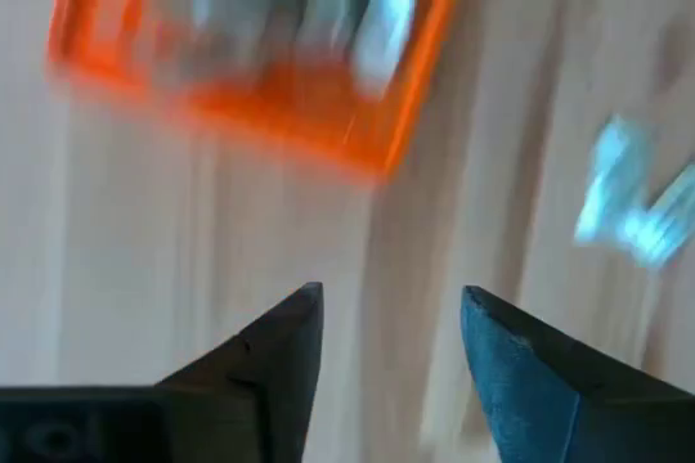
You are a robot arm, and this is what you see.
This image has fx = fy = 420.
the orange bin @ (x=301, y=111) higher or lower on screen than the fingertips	higher
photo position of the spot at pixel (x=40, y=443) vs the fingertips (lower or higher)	lower
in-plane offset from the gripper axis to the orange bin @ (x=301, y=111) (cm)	3.6 to the left; 4.5 up
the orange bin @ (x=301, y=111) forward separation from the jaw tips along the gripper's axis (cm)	9.2
